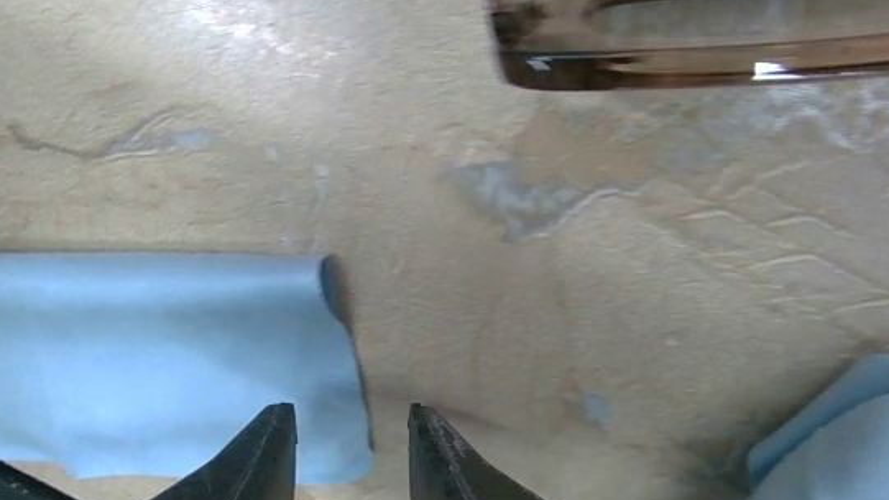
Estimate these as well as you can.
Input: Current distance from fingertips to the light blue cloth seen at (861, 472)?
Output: 0.090 m
